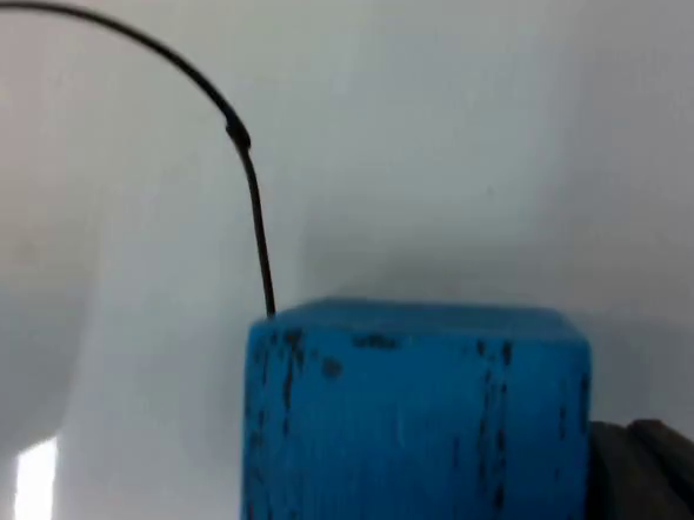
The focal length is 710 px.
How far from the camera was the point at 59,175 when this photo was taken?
16.5cm

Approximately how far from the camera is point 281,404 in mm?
102

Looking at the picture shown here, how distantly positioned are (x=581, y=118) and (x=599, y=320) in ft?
0.133

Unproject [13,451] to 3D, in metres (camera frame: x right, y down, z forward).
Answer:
(-0.077, 0.044, 0.166)

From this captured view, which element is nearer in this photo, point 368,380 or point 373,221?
point 368,380

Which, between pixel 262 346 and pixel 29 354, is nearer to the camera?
pixel 262 346

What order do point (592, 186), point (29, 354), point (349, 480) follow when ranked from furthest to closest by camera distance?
point (29, 354) → point (592, 186) → point (349, 480)

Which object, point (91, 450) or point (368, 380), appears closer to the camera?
point (368, 380)

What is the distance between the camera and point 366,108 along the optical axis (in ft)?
0.500

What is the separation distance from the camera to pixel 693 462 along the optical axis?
10.0cm

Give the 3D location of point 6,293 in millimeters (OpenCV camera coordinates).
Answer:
(-79, 8, 167)

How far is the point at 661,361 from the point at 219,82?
10.8cm

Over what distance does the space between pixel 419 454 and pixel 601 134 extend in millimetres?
80

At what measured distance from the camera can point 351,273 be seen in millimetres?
152

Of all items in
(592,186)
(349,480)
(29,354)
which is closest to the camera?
(349,480)

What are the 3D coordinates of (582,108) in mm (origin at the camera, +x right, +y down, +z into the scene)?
(47, -30, 144)

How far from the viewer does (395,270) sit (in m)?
0.151

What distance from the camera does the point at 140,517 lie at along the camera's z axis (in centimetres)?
16.0

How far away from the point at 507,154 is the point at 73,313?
0.335 feet

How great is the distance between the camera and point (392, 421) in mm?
99

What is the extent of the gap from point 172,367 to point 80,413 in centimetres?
2.5

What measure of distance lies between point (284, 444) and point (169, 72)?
3.71 inches

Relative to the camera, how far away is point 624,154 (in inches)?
5.63
